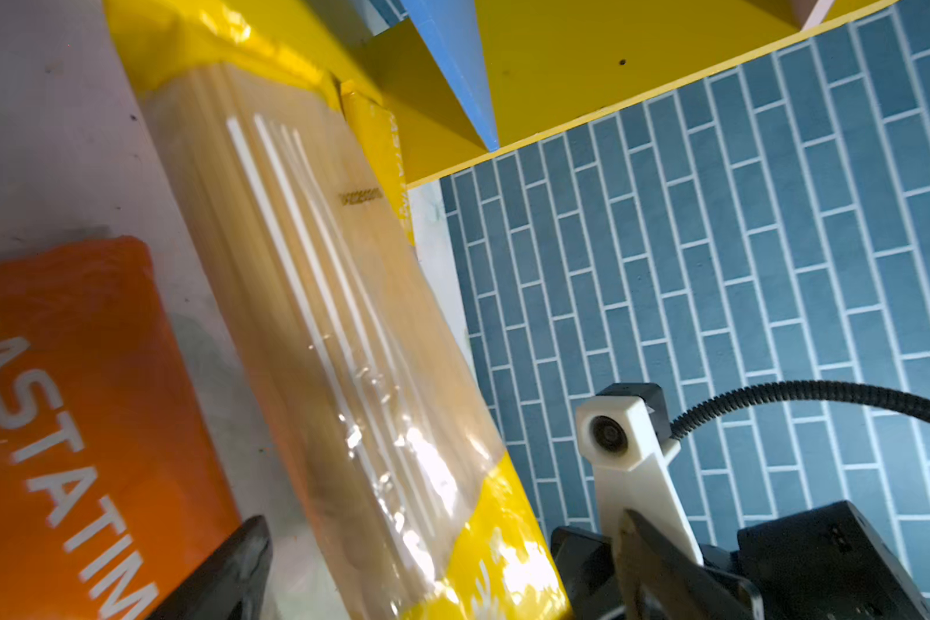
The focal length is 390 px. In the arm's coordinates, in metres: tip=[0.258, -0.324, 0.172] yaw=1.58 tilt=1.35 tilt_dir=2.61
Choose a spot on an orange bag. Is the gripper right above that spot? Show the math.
Orange bag: at (64, 504)
Spot straight below the gripper: (123, 539)
Offset right in the picture ≈ -0.020 m
Offset up in the picture ≈ 0.009 m
Picture right, in the arm's axes = (cos(yaw), sin(yaw)) = (cos(1.58), sin(1.58)) = (-0.009, 1.000)
Picture up, in the arm's axes = (-sin(yaw), cos(yaw)) = (-1.000, -0.009)
Move = offset right × picture right + offset up × picture up = -0.020 × (-0.009, 1.000) + 0.009 × (-1.000, -0.009) = (-0.009, -0.020) m
Goal = tip + move = (0.258, -0.324) + (-0.009, -0.020) = (0.249, -0.344) m
Distance to move = √((-0.009)² + (-0.020)²) = 0.022 m
Lined up (within 0.02 m)? 0.022 ≥ 0.02, so no
